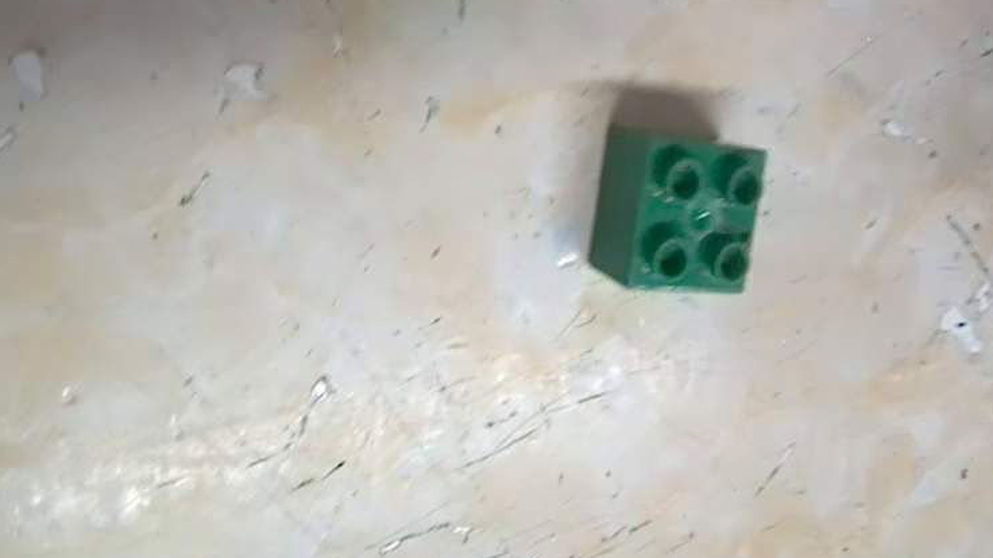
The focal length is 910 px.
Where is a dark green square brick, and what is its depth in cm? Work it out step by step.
Location: (676, 188)
Endpoints: (598, 202), (753, 229)
Apparent span = sqrt((753 - 598)^2 + (229 - 202)^2) = 157 px
Physical span: about 3.5 cm
Depth = focal length * physical span / apparent span = 910 * 3.5 / 157 = 20.3 cm
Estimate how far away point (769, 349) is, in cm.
23.9
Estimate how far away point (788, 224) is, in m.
0.234
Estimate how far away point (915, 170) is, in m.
0.250
